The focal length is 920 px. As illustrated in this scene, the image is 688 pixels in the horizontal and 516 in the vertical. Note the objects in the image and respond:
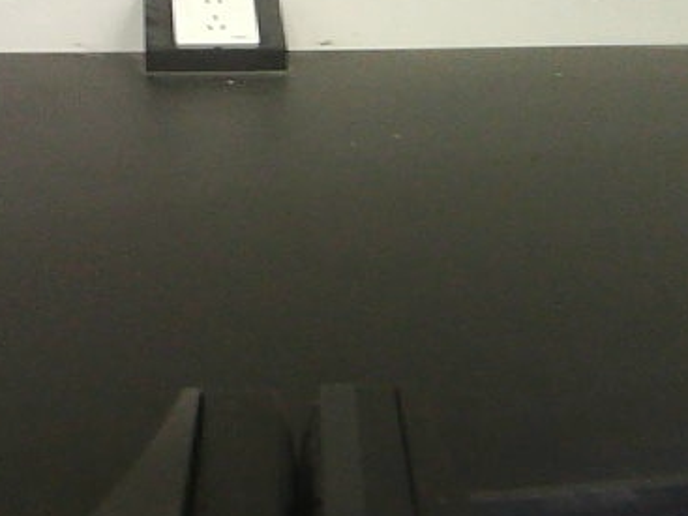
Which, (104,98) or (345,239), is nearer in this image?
(345,239)

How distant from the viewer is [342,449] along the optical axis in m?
0.101

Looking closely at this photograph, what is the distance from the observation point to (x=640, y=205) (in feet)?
2.179

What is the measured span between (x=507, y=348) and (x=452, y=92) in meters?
0.474

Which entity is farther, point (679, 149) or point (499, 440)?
point (679, 149)

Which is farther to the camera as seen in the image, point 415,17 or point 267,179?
point 415,17

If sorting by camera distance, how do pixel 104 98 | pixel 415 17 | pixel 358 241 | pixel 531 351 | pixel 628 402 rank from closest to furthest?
1. pixel 628 402
2. pixel 531 351
3. pixel 358 241
4. pixel 104 98
5. pixel 415 17

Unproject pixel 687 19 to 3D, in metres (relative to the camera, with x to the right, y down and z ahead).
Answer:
(0.412, -0.288, 1.133)

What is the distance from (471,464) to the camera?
1.305 feet

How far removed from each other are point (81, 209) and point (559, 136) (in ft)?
1.356

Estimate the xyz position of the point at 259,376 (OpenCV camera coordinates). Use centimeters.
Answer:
(-4.1, 5.7, 44.6)

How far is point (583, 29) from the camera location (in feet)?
3.641

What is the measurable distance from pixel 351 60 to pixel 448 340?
58.6 cm

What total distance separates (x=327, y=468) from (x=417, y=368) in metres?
0.365

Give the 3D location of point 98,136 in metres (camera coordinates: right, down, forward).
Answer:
(-0.203, -0.101, 0.753)

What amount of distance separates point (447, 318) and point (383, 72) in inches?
20.44

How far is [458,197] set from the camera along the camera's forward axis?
2.182 feet

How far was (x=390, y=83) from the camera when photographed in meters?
0.934

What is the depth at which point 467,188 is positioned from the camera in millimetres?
682

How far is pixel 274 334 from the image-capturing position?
1.574ft

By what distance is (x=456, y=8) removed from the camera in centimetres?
106.4

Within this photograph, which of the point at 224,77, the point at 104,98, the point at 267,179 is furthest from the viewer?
the point at 224,77

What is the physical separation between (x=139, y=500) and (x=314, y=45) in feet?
3.254
